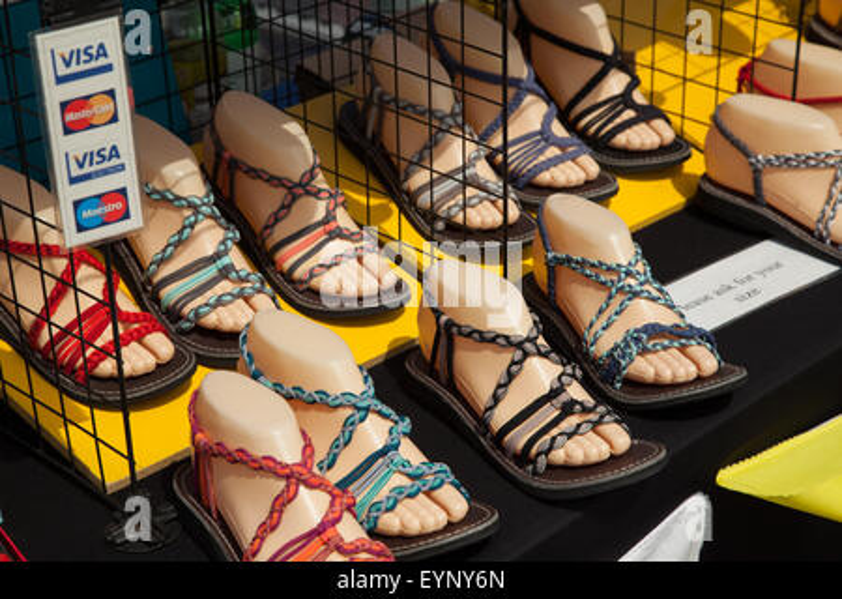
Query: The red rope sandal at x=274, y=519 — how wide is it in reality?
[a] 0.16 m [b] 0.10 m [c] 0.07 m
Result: b
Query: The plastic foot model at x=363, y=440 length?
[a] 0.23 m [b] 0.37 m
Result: a
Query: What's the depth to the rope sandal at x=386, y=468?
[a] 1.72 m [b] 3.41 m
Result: a
